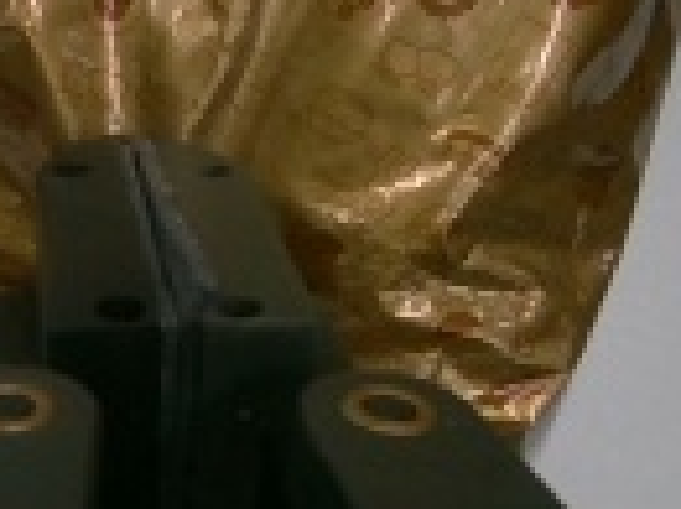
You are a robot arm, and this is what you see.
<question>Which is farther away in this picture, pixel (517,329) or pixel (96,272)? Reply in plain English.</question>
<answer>pixel (517,329)</answer>
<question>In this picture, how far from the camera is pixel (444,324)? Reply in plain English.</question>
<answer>Pixel (444,324) sits about 4.1 inches away.</answer>
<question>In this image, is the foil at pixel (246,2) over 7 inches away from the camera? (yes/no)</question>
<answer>No.</answer>
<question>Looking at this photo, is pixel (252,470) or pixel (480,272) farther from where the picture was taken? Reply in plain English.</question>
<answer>Looks like pixel (480,272).</answer>
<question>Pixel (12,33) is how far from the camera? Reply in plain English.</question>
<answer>About 3.8 inches from the camera.</answer>
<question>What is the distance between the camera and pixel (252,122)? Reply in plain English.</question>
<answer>The camera is 4.0 inches from pixel (252,122).</answer>
